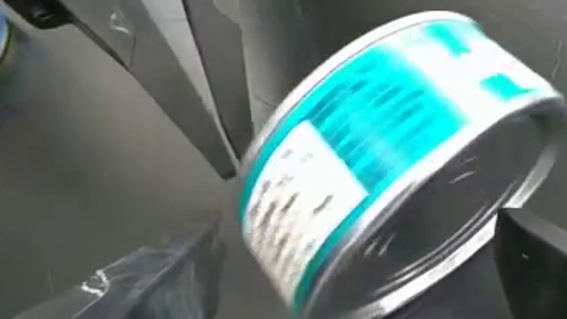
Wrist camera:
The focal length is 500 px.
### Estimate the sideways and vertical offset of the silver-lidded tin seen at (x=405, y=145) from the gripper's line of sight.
6 millimetres right, 21 millimetres up

